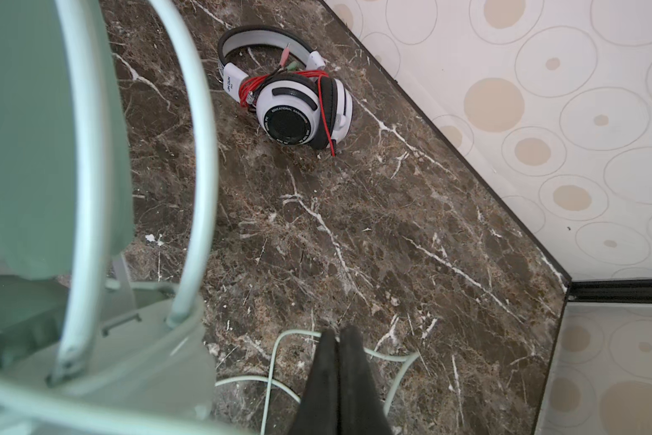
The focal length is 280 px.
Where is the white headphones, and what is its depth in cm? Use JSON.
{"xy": [302, 102], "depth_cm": 37.8}
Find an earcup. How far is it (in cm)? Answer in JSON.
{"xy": [319, 142], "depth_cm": 41.9}
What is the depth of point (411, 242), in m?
0.48
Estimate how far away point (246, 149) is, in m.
0.42
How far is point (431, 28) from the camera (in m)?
0.52
